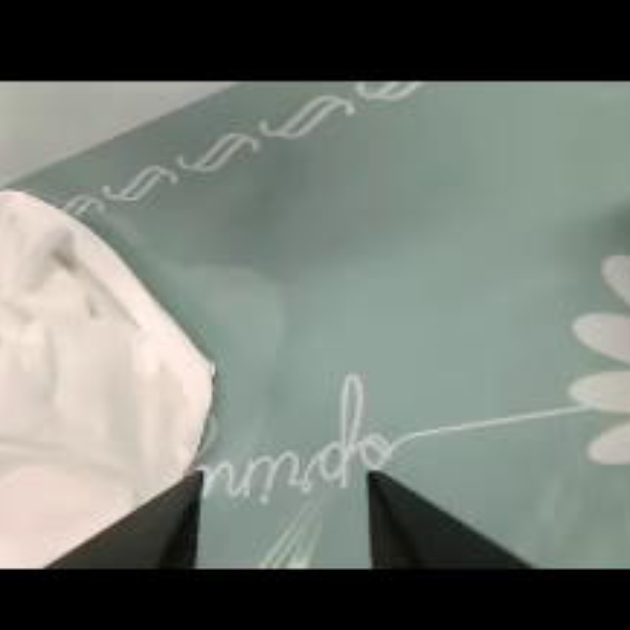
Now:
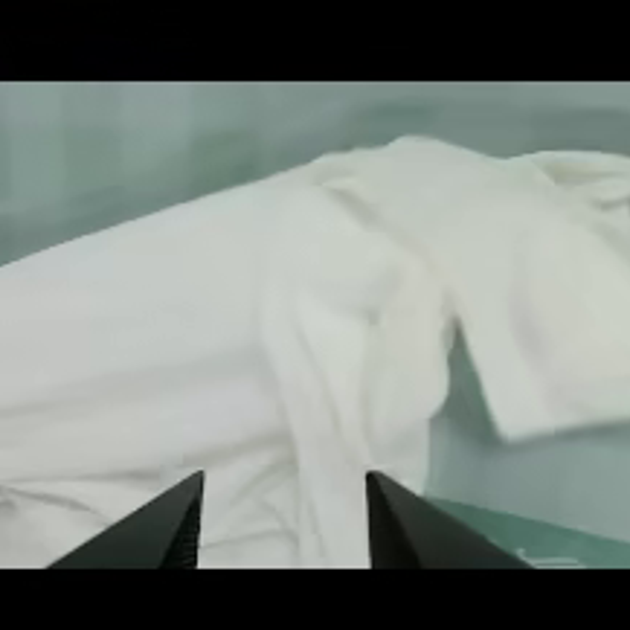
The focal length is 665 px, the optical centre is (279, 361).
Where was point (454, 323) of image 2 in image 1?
out of view
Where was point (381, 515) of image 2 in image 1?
on the gripper
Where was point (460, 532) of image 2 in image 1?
on the gripper
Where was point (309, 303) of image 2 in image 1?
out of view
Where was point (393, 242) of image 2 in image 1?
out of view
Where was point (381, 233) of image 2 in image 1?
out of view
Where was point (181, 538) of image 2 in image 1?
on the gripper
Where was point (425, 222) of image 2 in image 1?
out of view
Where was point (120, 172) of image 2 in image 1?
out of view
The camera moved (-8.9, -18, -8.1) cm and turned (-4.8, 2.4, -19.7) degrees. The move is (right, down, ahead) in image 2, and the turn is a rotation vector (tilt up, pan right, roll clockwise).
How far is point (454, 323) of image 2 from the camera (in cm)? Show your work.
Match in image 1: out of view, so can't triangulate
Depth ~ 29.1 cm
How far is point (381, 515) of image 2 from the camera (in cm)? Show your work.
Match in image 1: it moves with the camera, so can't triangulate
Depth ~ 17.6 cm
